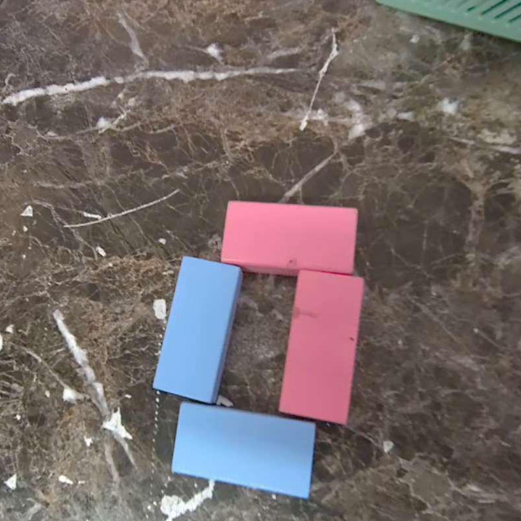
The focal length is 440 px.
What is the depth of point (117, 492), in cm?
21.4
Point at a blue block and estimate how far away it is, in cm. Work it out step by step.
Position in the image: (245, 449)
Endpoints: (175, 438), (312, 461)
Size in pixels = sqrt((312 - 175)^2 + (461 - 438)^2) = 139 px
Actual size ≈ 6.0 cm
Distance = focal length * actual size / size in pixels = 440 * 6.0 / 139 = 19.0 cm
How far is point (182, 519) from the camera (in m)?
0.21
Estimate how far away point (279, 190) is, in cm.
22.5
